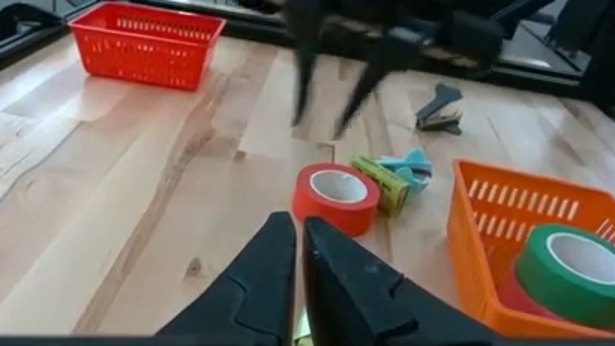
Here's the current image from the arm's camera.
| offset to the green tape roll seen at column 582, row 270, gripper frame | Right by 0.166 m, down by 0.093 m, forward by 0.125 m |
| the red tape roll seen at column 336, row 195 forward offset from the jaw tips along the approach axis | 0.213 m |
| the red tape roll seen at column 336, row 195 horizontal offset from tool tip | Right by 0.046 m |
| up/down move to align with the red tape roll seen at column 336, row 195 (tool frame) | Down by 0.090 m |
